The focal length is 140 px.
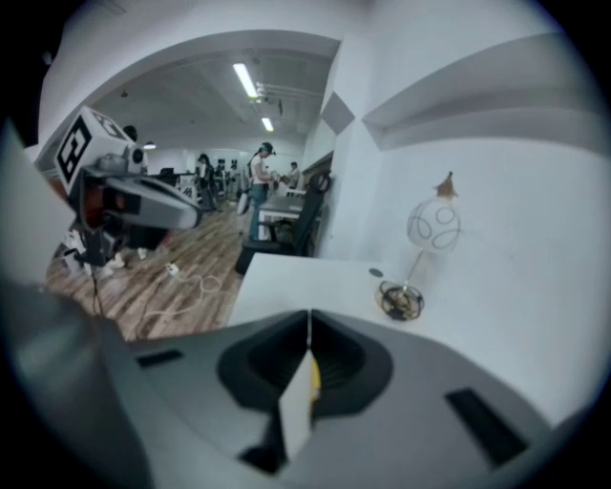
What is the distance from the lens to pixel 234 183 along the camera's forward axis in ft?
16.484

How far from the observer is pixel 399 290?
0.427 metres

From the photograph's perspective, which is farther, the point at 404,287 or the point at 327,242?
the point at 327,242

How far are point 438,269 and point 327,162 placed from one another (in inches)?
83.78

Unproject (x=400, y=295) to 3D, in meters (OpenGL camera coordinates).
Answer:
(0.301, -0.182, -0.405)

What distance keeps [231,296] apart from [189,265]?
79.9 centimetres

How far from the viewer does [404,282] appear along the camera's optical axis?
1.704ft

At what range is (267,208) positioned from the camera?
143.2 centimetres

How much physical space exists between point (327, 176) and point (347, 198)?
0.263 metres

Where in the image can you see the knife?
(314, 370)

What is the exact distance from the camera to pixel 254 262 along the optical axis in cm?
51.3

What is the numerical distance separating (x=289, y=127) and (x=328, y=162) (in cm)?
420.8

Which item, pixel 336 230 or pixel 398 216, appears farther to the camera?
pixel 336 230

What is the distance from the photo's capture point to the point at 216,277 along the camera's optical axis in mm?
1400

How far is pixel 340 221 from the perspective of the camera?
2.980 ft

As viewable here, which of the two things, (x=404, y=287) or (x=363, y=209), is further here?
(x=363, y=209)

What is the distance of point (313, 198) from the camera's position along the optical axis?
1.018 meters

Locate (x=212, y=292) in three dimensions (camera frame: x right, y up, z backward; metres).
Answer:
(-0.939, -0.512, -1.188)
